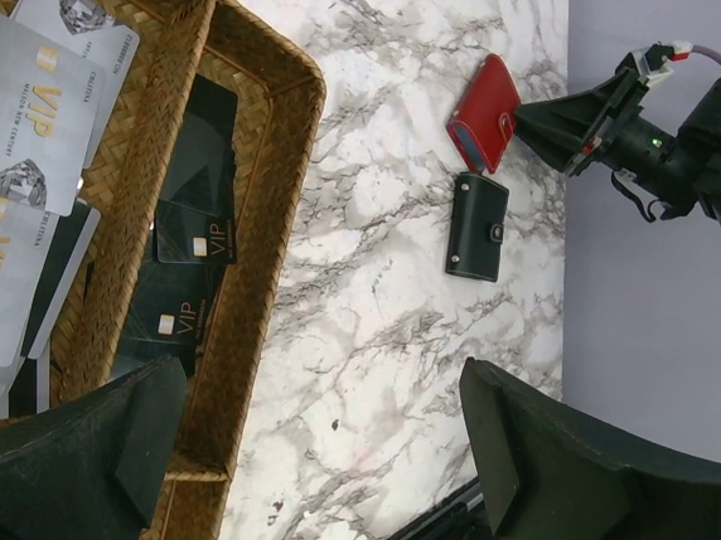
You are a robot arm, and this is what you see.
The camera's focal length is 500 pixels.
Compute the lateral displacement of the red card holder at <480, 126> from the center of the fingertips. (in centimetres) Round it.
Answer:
Right by 14 centimetres.
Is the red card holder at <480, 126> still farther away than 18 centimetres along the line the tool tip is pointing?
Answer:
Yes.
